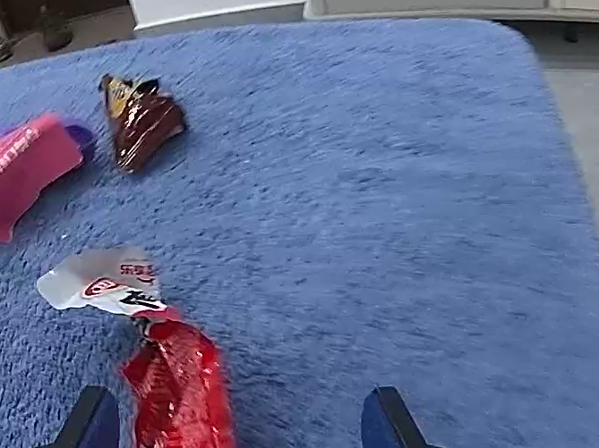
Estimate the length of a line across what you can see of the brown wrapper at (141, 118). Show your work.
True size ≈ 4.1 cm
Endpoints: (110, 125), (182, 111)
Size in pixels = sqrt((182 - 110)^2 + (125 - 111)^2) = 73 px
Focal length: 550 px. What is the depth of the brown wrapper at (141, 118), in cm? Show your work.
Distance from the camera = focal length * true size / size in pixels = 550 * 4.1 / 73 = 30.9 cm
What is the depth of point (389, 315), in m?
0.187
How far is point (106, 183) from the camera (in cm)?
29.1
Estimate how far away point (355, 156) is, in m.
0.259
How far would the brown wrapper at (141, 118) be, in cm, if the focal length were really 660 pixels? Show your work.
Distance from the camera = focal length * true size / size in pixels = 660 * 4.1 / 73 = 37.1 cm
